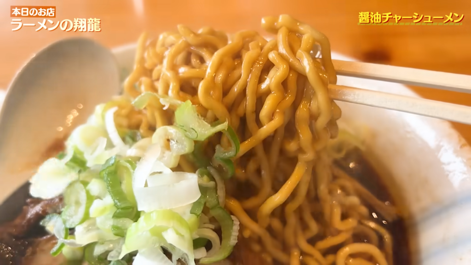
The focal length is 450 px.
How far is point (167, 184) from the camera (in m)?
0.158
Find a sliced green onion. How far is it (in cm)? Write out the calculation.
Pixel: (160, 233)
Edge pixels: (126, 232), (191, 234)
Span in the image = √((191 - 126)² + (234 - 232)²) = 65 px
Actual span ≈ 2.2 cm
Distance from the camera = focal length · actual span / span in the image = 450 · 2.2 / 65 = 15.2 cm
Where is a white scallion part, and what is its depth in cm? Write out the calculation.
Pixel: (168, 191)
Edge pixels: (135, 199), (197, 184)
Span in the image = √((197 - 135)² + (199 - 184)²) = 64 px
Actual span ≈ 2.2 cm
Distance from the camera = focal length · actual span / span in the image = 450 · 2.2 / 64 = 15.5 cm
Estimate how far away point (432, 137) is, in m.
0.191
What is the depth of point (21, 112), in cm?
23.2
